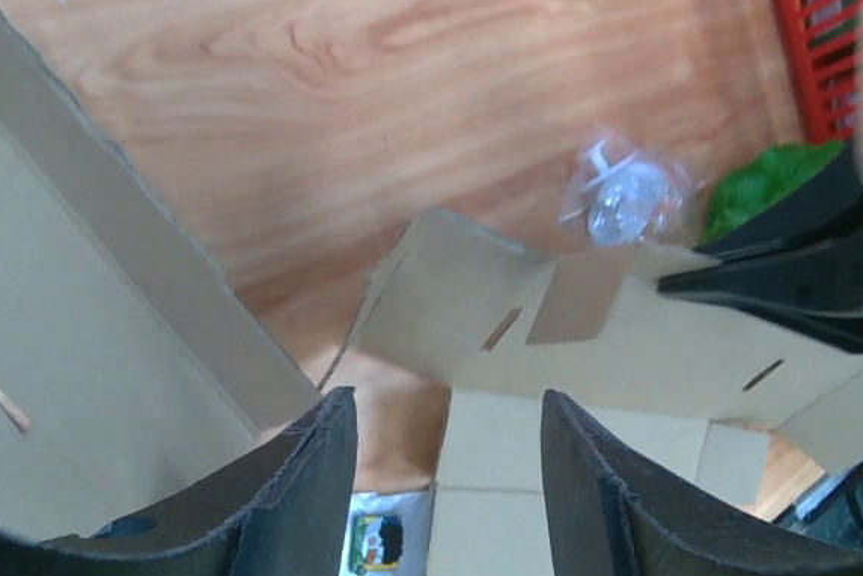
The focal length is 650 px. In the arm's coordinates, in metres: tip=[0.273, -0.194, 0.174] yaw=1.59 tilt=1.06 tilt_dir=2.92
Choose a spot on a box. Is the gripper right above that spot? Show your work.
Box: pixel (509, 320)
Going straight down, the gripper lands at: (301, 403)
Offset right in the picture ≈ 0.076 m
Offset up in the picture ≈ 0.037 m
Picture right, in the arm's axes = (cos(yaw), sin(yaw)) = (cos(1.59), sin(1.59)) = (-0.019, 1.000)
Picture up, in the arm's axes = (-sin(yaw), cos(yaw)) = (-1.000, -0.019)
Move = offset right × picture right + offset up × picture up = 0.076 × (-0.019, 1.000) + 0.037 × (-1.000, -0.019) = (-0.038, 0.075) m
New position = tip + move = (0.273, -0.194) + (-0.038, 0.075) = (0.235, -0.119) m
Distance to move = √((-0.038)² + 0.075²) = 0.084 m
Lined up (within 0.02 m)? 0.084 ≥ 0.02, so no
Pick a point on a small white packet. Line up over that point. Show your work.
Small white packet: pixel (390, 517)
Going straight down, the gripper lands at: (301, 403)
Offset right in the picture ≈ 0.045 m
Offset up in the picture ≈ -0.053 m
Picture right, in the arm's axes = (cos(yaw), sin(yaw)) = (cos(1.59), sin(1.59)) = (-0.019, 1.000)
Picture up, in the arm's axes = (-sin(yaw), cos(yaw)) = (-1.000, -0.019)
Move = offset right × picture right + offset up × picture up = 0.045 × (-0.019, 1.000) + (-0.053) × (-1.000, -0.019) = (0.052, 0.046) m
New position = tip + move = (0.273, -0.194) + (0.052, 0.046) = (0.325, -0.148) m
Distance to move = √(0.052² + 0.046²) = 0.069 m
Lined up before moving (within 0.02 m)? 0.069 ≥ 0.02, so no
